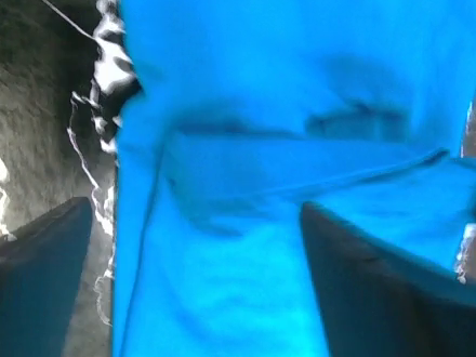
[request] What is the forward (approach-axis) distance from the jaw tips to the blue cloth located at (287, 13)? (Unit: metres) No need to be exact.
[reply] 0.09
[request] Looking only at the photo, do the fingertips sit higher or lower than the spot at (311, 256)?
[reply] Higher
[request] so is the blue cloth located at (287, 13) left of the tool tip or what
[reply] No
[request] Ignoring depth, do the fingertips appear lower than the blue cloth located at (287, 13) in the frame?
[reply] Yes
